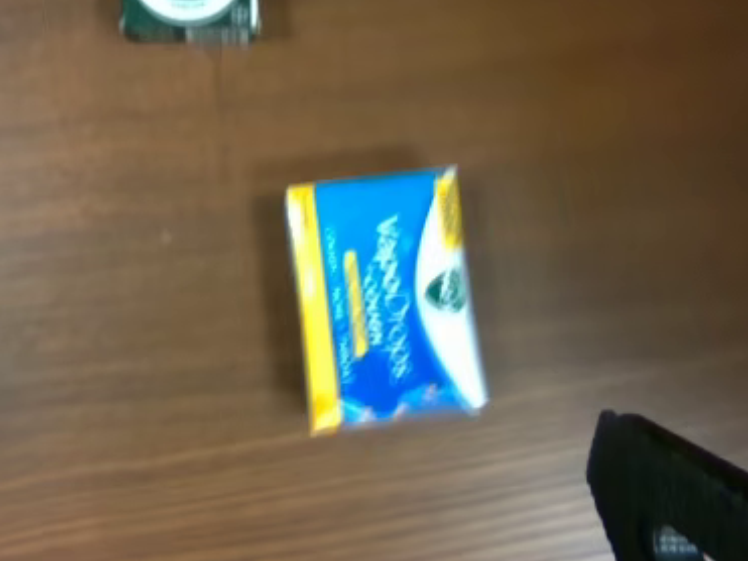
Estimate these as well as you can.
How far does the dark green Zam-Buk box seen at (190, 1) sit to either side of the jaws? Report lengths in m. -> 0.052 m left
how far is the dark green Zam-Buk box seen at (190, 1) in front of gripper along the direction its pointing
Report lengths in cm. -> About 25.2 cm
